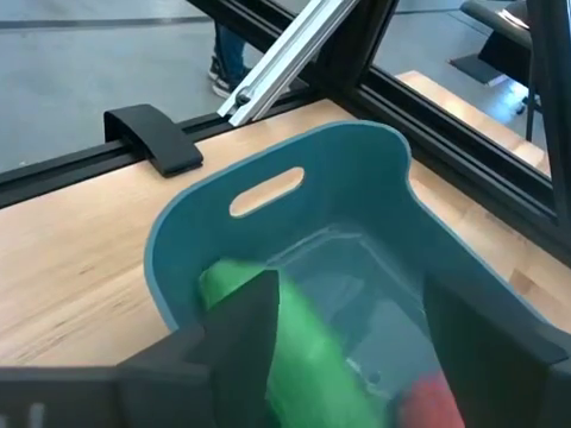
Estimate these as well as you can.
Input: Which is more close to camera, point column 50, row 46 or point column 427, row 67?
Output: point column 50, row 46
Input: Okay, point column 489, row 90 versus point column 545, row 251: which one's closer to the camera?
Output: point column 545, row 251
Input: Please tell me the depth of point column 296, row 232 as seen from the camera. (in metres) Roughly is fine. Digits only.
Output: 0.19
Input: What's the z-distance of point column 68, row 218 from the camera in metres? Roughly is fine. Digits only.
Output: 0.18
Input: Distance of point column 347, row 159 from the lens in metres? Roughly is fine. Digits only.
Output: 0.17
